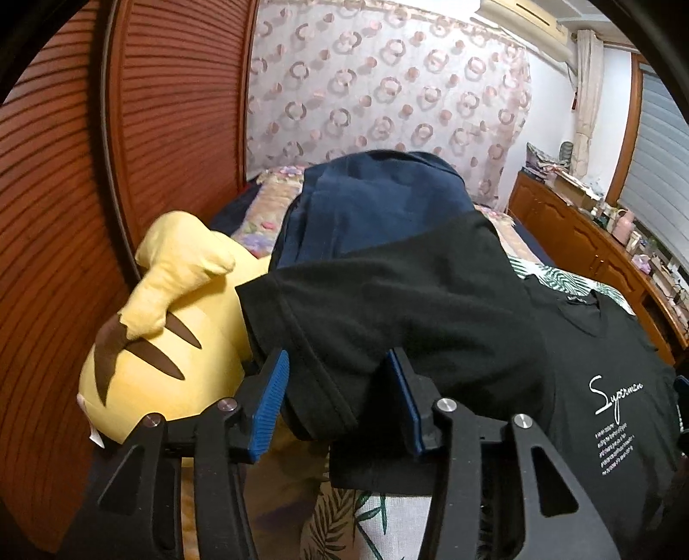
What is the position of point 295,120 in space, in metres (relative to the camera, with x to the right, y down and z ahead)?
(-0.299, -1.172, 1.565)

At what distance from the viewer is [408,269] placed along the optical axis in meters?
0.139

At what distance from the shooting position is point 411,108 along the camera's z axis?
4.869 feet

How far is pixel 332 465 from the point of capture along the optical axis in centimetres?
11.7

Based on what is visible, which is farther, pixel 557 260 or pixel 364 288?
pixel 557 260

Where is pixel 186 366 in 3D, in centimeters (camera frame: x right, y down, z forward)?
(-16.9, 8.5, 25.2)

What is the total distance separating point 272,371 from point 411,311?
0.064 m

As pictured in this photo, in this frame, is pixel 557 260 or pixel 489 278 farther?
pixel 557 260

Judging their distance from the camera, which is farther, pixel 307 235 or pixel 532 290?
pixel 532 290

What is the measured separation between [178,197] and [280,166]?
1.406 metres

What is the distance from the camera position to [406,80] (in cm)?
134.7

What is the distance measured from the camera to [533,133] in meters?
1.441

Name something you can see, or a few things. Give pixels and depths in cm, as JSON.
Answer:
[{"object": "yellow plush toy", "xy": [172, 345], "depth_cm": 25.5}, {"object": "folded navy garment", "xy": [379, 207], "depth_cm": 18.4}]

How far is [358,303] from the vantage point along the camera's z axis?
0.122m

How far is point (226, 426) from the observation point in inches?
2.51

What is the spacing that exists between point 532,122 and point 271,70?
2010 mm

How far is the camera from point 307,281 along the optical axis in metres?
0.134

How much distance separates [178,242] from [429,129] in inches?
74.29
